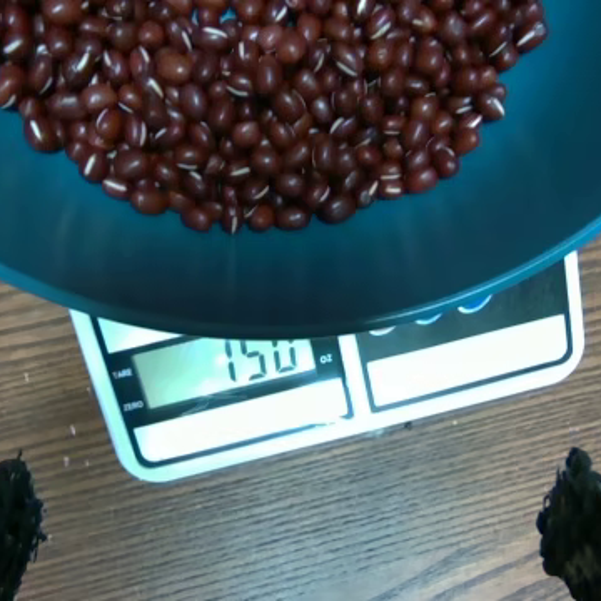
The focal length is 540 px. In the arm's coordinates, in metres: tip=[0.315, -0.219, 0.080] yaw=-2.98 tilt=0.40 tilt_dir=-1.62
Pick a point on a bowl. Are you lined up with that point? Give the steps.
Bowl: pixel (267, 266)
Going straight down, the gripper lands at: (279, 397)
Error right in the image ≈ -0.005 m
Error up in the image ≈ 0.039 m
Image right, in the arm's axes = (cos(yaw), sin(yaw)) = (cos(-2.98), sin(-2.98)) = (-0.987, -0.161)
Image up, in the arm's axes = (-sin(yaw), cos(yaw)) = (0.161, -0.987)
Move = error right · image right + error up · image up = -0.005 · (-0.987, -0.161) + 0.039 · (0.161, -0.987) = (0.011, -0.038) m
New position = tip + move = (0.315, -0.219) + (0.011, -0.038) = (0.326, -0.257) m
Length of the move = √(0.011² + (-0.038)²) = 0.040 m
Lined up (within 0.02 m)? 0.040 ≥ 0.02, so no
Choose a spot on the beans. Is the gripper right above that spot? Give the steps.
Beans: pixel (252, 101)
Going straight down, the gripper lands at: (279, 397)
Error right in the image ≈ -0.009 m
Error up in the image ≈ 0.077 m
Image right, in the arm's axes = (cos(yaw), sin(yaw)) = (cos(-2.98), sin(-2.98)) = (-0.987, -0.161)
Image up, in the arm's axes = (-sin(yaw), cos(yaw)) = (0.161, -0.987)
Move = error right · image right + error up · image up = -0.009 · (-0.987, -0.161) + 0.077 · (0.161, -0.987) = (0.021, -0.075) m
New position = tip + move = (0.315, -0.219) + (0.021, -0.075) = (0.336, -0.294) m
Length of the move = √(0.021² + (-0.075)²) = 0.078 m
Lined up (within 0.02 m)? 0.078 ≥ 0.02, so no
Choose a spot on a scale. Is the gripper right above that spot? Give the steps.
Scale: pixel (438, 376)
Going straight down, the gripper lands at: (279, 397)
Error right in the image ≈ 0.051 m
Error up in the image ≈ 0.006 m
Image right, in the arm's axes = (cos(yaw), sin(yaw)) = (cos(-2.98), sin(-2.98)) = (-0.987, -0.161)
Image up, in the arm's axes = (-sin(yaw), cos(yaw)) = (0.161, -0.987)
Move = error right · image right + error up · image up = 0.051 · (-0.987, -0.161) + 0.006 · (0.161, -0.987) = (-0.049, -0.014) m
New position = tip + move = (0.315, -0.219) + (-0.049, -0.014) = (0.266, -0.233) m
Length of the move = √((-0.049)² + (-0.014)²) = 0.051 m
Lined up (within 0.02 m)? 0.051 ≥ 0.02, so no
